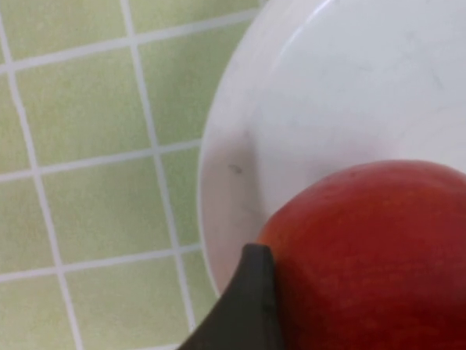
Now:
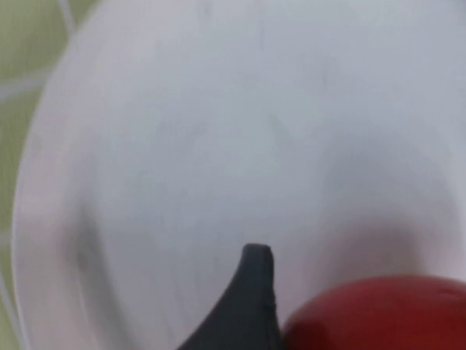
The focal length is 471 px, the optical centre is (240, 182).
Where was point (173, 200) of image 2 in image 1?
[324, 130]
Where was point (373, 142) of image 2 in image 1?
out of view
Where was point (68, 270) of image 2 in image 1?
[229, 182]
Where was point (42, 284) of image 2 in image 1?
[212, 190]
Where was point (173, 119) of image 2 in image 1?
[335, 57]
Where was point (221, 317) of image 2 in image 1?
on the gripper
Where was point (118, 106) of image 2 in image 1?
[292, 41]
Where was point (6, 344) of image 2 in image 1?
[157, 247]
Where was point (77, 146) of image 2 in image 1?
[254, 73]
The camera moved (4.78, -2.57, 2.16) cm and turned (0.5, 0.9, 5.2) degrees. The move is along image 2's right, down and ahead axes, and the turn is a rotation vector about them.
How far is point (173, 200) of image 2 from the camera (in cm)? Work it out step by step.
In image 1: (324, 130)
Lens distortion: small
With the camera's turn undone = (324, 130) rotated by (-0.5, -0.9, -5.2) degrees = (311, 127)
Shift in x = 311 − 173 = 138 px
Pixels from centre = 311 − 240 = 71 px
Depth = (focal length × move right − pixels from centre × move ahead) ÷ shift = (471 × 4.78 − 71 × 2.16) ÷ 138 = (2251.38 − 153.36) ÷ 138 = 2098.02 ÷ 138 = 15.2 cm
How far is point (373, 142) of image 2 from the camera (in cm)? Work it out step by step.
In image 1: out of view, so can't triangulate
Depth by eye ≈ 14.4 cm
